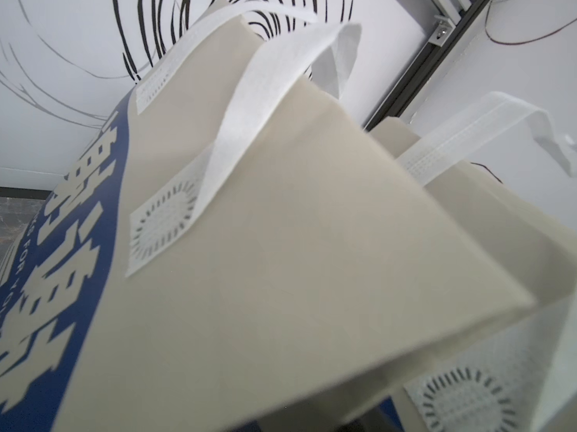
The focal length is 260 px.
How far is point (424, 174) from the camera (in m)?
0.14
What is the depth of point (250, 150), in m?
0.06
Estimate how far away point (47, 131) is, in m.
0.31
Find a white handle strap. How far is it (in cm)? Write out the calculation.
Location: (299, 42)
Edge pixels: (131, 235), (332, 24)
Span in the image = √((332 - 131)² + (235 - 24)²) = 291 px
Physical span ≈ 8.2 cm
Depth = focal length × physical span / span in the image = 260 × 8.2 / 291 = 7.3 cm
